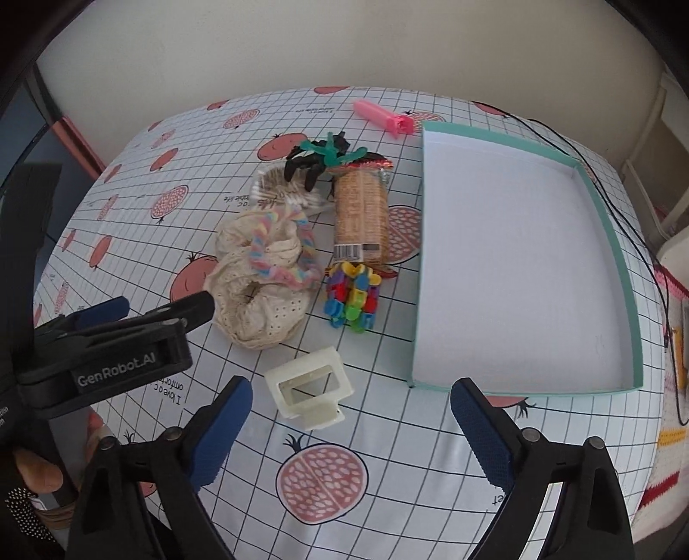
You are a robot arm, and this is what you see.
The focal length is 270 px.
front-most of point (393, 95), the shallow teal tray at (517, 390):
The shallow teal tray at (517, 390).
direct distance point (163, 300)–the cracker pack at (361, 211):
22.2 centimetres.
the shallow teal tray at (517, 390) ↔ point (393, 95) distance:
45.3 centimetres.
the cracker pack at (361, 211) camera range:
19.4 centimetres.
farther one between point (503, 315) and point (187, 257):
Point (187, 257).
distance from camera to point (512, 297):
18.9 centimetres.
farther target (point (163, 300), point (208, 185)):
Point (208, 185).
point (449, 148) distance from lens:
26.6 centimetres.
